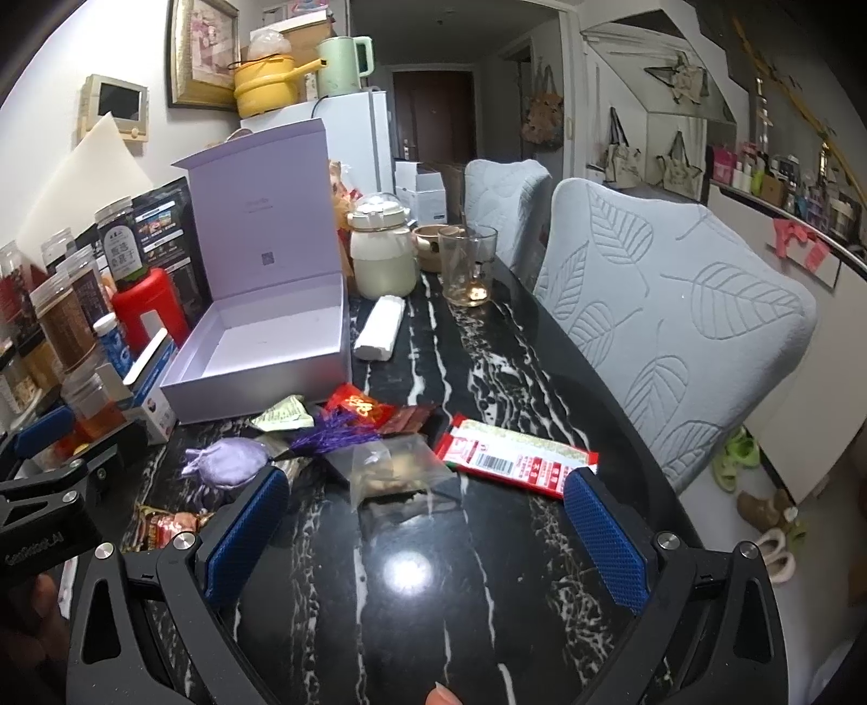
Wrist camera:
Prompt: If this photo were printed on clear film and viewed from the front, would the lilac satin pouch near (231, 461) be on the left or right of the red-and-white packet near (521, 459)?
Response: left

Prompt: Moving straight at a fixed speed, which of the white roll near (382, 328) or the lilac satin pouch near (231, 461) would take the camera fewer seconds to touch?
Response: the lilac satin pouch

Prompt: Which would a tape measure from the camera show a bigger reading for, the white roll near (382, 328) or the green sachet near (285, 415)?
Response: the white roll

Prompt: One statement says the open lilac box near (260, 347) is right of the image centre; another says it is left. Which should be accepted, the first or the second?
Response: the second

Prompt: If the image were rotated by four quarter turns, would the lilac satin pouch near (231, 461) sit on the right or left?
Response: left

